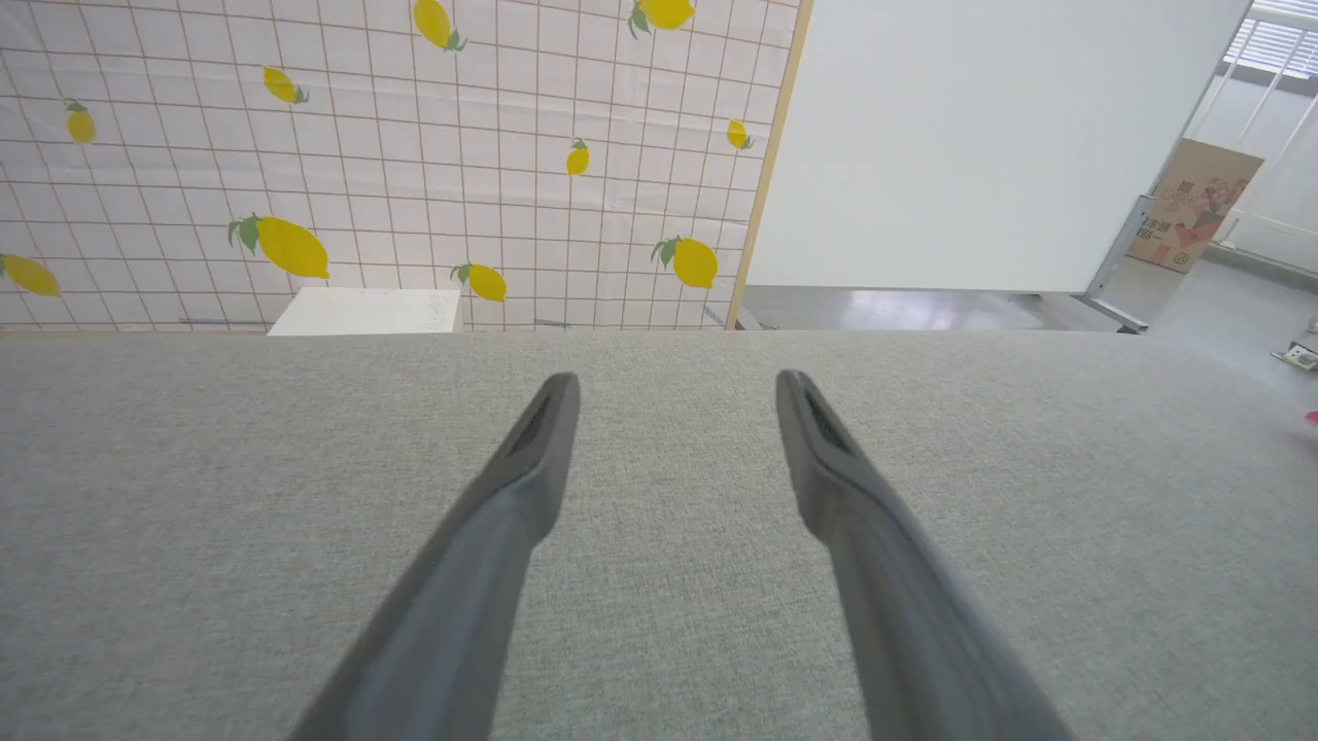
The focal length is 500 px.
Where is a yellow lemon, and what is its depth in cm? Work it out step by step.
Location: (487, 281)
Opposite edges: (459, 265), (505, 295)
Span in pixels = sqrt((505 - 459)**2 + (295 - 265)**2) = 55 px
Physical span ~ 8.1 cm
Distance from the camera = focal length * physical span / span in pixels = 500 * 8.1 / 55 = 73.6 cm
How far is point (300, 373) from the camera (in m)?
0.251
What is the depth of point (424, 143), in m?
0.665
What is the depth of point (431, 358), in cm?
27.7
